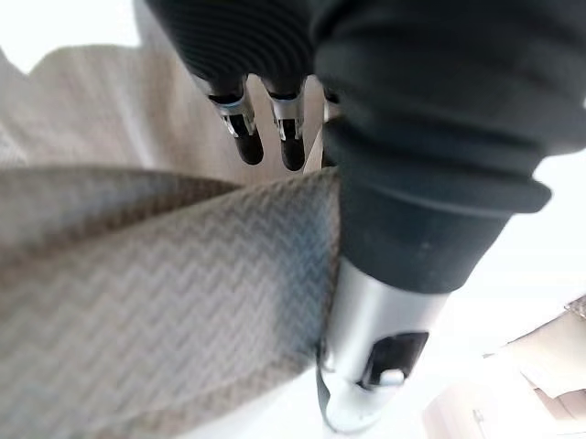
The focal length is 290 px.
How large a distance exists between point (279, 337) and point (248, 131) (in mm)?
113

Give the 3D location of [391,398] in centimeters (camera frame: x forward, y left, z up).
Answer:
(9.3, -3.0, -5.3)

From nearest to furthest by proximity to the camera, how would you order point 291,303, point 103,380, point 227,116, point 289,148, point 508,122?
point 508,122 < point 103,380 < point 291,303 < point 227,116 < point 289,148

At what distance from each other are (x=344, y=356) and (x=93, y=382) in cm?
6.4

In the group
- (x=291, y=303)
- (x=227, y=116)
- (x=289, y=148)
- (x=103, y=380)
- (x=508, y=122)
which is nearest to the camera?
(x=508, y=122)

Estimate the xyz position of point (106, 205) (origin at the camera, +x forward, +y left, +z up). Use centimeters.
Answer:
(7.3, 4.9, 0.8)

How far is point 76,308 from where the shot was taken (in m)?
0.07

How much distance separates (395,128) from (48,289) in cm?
8.4

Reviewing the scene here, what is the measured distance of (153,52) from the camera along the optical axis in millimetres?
200

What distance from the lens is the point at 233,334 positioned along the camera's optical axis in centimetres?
8.5

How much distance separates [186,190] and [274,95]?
0.08 metres

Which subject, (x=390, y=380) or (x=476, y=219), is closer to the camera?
(x=476, y=219)

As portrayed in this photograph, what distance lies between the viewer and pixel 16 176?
2.61 inches

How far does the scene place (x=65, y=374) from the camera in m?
0.07

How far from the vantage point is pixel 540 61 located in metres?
0.04

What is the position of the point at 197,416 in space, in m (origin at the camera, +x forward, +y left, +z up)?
(0.083, 0.029, -0.052)

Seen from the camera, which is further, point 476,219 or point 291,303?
point 291,303

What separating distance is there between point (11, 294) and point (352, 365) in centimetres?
8.5

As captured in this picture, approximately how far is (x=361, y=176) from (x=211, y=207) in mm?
43

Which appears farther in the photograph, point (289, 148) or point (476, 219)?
point (289, 148)

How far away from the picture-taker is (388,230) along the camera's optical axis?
6.2cm

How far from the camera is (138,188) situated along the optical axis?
76mm

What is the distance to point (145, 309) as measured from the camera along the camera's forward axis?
7.4cm
